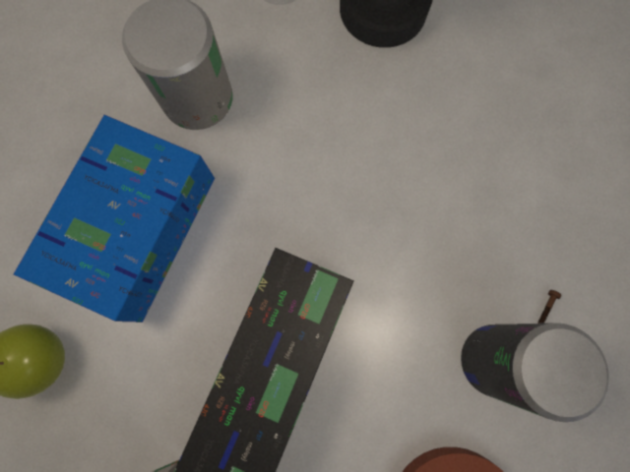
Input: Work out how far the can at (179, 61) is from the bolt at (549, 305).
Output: Approximately 394 mm.
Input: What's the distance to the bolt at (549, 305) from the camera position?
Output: It's 438 mm away.
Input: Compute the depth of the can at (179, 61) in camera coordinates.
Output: That's 372 mm.
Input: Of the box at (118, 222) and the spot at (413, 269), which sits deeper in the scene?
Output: I'd go with the spot at (413, 269).
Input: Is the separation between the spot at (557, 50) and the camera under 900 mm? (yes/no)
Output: yes
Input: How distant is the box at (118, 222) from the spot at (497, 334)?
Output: It comes to 325 mm.
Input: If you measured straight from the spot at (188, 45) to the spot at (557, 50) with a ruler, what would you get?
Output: I get 387 mm.
